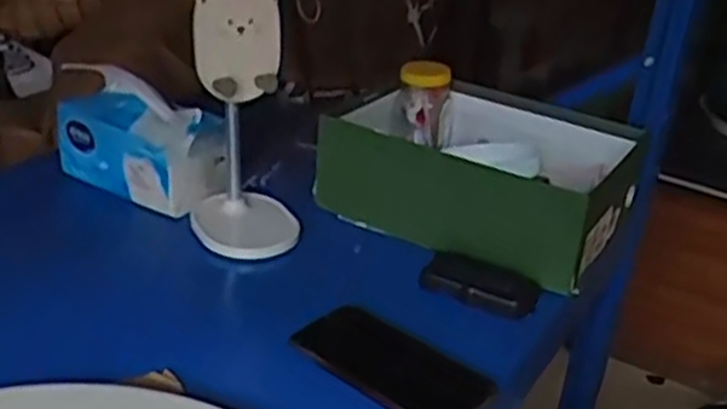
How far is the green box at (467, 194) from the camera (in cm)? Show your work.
Edge pixels: (318, 121), (629, 207)
Actual size ≈ 35.4 cm
Size in the image = sqrt((629 - 318)^2 + (207 - 121)^2) = 323 px
Focal length ≈ 860 px
Distance = focal length * actual size / size in the image = 860 * 35.4 / 323 = 94.3 cm
